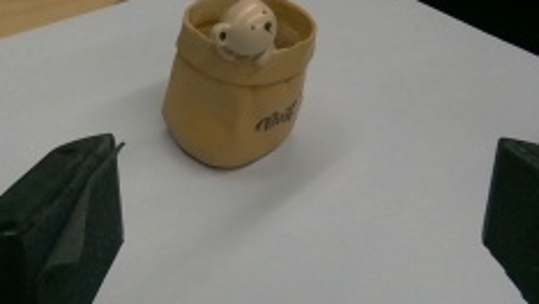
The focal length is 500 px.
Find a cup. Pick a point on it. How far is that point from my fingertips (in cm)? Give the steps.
Where the fingertips would meet: at (296, 176), depth ≈ 11.4 cm
Cup: at (236, 86), depth ≈ 25.9 cm
Forward = object depth − fingertip depth = 25.9 − 11.4 = 14.5 cm
Right of the fingertips ≈ -1.9 cm
Down from the fingertips ≈ -3.7 cm
Total distance = √(forward² + right² + down²) = √(14.5² + (-1.9)² + (-3.7)²) = 15.1 cm
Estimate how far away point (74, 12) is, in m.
0.45
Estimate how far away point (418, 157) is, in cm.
33.7
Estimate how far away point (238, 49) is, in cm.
23.9
